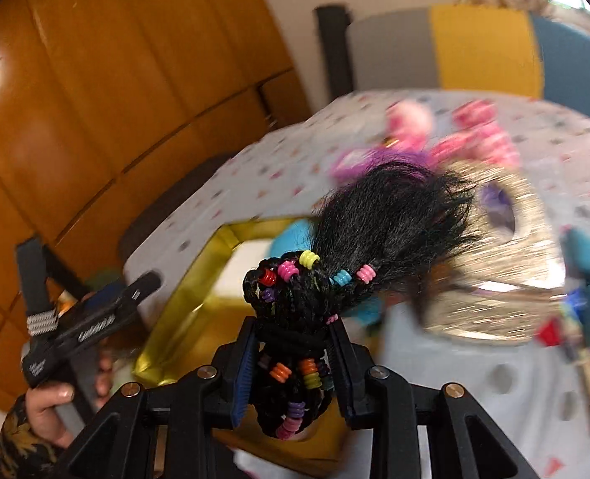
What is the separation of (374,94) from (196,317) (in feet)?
3.015

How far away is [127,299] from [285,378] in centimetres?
15.7

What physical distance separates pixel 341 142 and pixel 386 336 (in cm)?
47.9

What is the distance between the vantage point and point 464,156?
0.241m

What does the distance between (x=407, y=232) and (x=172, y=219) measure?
0.676m

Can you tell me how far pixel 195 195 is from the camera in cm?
71.1

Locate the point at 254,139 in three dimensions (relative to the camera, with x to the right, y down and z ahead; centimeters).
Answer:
(-20.7, -51.8, 124.9)

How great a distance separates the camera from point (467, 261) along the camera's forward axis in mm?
152

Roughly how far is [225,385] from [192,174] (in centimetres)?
95.0

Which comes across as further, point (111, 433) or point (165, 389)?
point (165, 389)

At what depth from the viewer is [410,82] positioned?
76.9 cm

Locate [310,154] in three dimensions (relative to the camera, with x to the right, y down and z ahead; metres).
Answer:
(0.036, -0.205, 0.591)

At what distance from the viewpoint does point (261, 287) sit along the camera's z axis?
10.6 centimetres

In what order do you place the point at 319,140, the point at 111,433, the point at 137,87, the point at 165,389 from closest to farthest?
the point at 111,433 → the point at 165,389 → the point at 319,140 → the point at 137,87

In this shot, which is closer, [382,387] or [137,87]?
[382,387]

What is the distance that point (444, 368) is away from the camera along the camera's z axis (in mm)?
188

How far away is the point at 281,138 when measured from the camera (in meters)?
0.764

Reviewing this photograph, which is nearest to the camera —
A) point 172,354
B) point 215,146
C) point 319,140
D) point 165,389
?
point 165,389

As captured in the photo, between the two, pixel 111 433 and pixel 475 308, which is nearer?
pixel 111 433

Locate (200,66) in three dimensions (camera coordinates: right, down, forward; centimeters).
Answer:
(-42.0, -79.1, 91.1)

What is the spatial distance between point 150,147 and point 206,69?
448mm

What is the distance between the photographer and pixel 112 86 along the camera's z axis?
2.183 feet

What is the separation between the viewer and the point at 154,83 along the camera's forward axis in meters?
0.792
